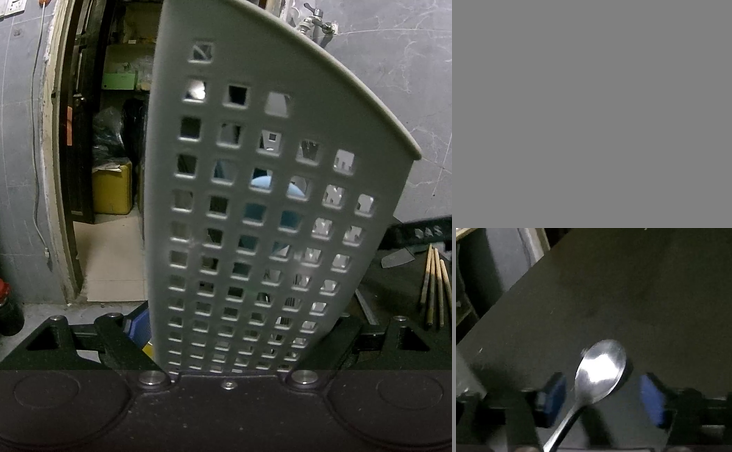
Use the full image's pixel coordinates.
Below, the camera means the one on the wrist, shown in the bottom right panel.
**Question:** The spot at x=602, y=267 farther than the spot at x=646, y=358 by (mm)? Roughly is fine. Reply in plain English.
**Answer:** Measured from the camera, the spot at x=602, y=267 sits behind the spot at x=646, y=358 by 140 millimeters.

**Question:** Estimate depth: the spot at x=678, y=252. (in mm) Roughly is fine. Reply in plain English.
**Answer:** The range from the camera to the spot at x=678, y=252 is 347 millimeters.

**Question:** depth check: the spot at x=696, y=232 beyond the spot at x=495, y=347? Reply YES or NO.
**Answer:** YES.

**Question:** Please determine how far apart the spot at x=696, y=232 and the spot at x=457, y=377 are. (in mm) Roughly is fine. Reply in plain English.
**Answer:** A string stretched from the spot at x=696, y=232 to the spot at x=457, y=377 would measure 404 millimeters.

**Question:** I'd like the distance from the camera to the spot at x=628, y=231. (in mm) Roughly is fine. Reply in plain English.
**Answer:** Looking through the camera, the spot at x=628, y=231 is about 448 millimeters away.

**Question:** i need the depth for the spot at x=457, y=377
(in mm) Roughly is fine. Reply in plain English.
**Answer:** The spot at x=457, y=377 appears at a camera distance of 194 millimeters.

